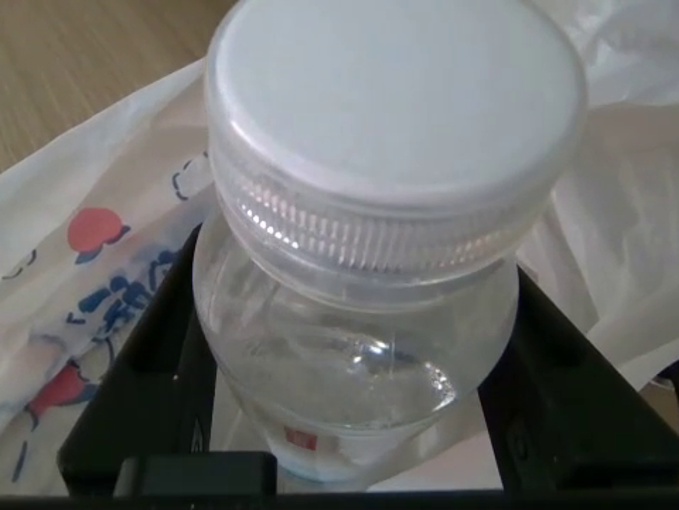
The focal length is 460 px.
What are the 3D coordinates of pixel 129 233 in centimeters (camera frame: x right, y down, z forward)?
(-10.4, -1.1, 22.1)

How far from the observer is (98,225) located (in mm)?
208

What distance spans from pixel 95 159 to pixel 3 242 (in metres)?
0.05

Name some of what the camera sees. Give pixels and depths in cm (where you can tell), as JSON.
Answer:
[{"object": "bag", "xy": [12, 326], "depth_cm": 20.4}, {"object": "bottle", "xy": [393, 128]}]

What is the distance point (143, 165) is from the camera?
20.4 centimetres

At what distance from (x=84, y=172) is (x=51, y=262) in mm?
48

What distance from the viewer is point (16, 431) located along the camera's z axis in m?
0.21

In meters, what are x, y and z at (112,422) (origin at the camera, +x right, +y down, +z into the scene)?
(-0.035, 0.026, 0.067)

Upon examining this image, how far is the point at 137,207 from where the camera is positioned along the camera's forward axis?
0.22 metres

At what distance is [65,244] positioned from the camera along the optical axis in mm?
201

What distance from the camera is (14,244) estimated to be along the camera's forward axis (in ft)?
0.59

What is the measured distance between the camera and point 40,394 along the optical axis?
21.7cm

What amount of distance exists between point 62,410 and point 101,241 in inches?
3.39

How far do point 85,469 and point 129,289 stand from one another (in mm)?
193

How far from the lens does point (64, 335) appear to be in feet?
0.73
